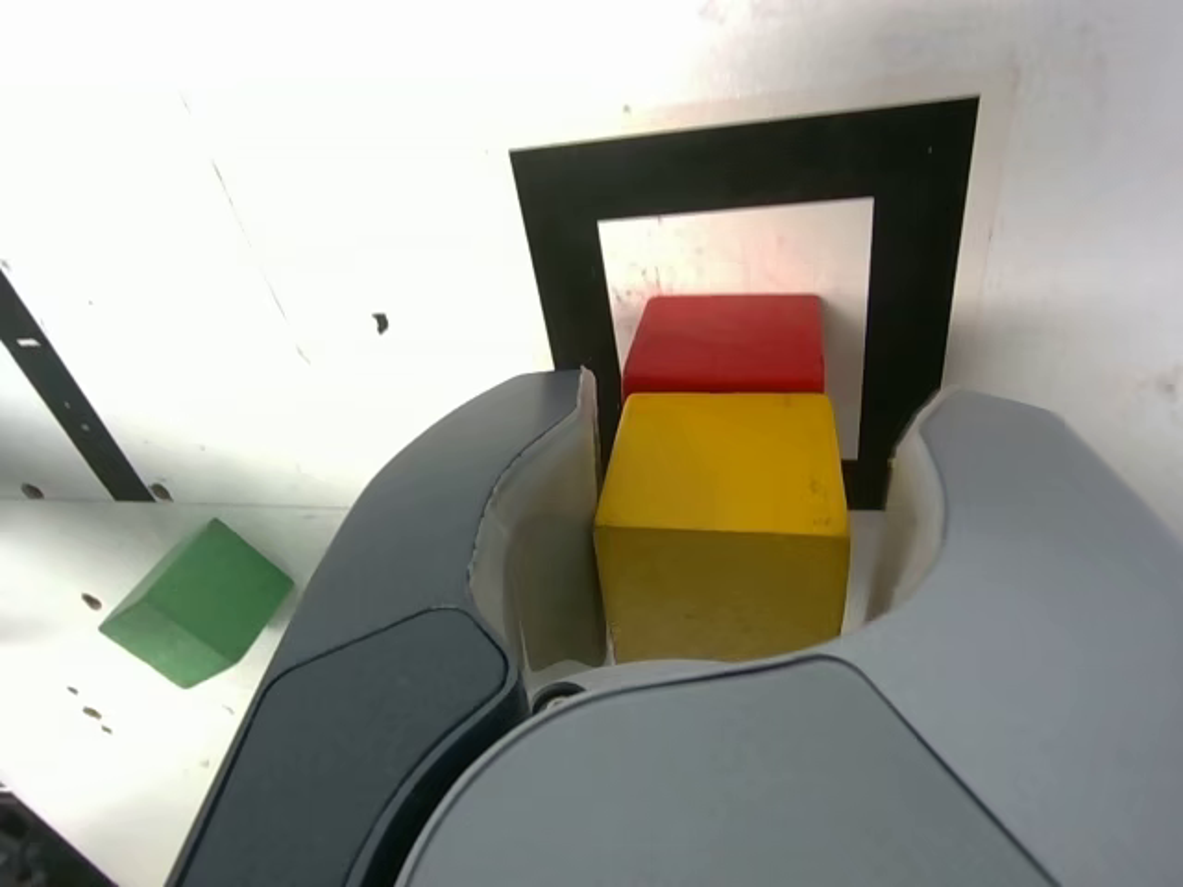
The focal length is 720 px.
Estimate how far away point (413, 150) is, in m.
0.169
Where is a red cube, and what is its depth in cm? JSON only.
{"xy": [723, 346], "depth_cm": 15.2}
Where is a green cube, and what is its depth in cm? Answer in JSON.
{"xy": [196, 599], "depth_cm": 25.1}
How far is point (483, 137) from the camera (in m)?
0.164
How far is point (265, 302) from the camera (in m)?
0.205
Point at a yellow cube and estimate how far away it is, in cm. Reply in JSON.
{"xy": [723, 509], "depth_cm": 11.2}
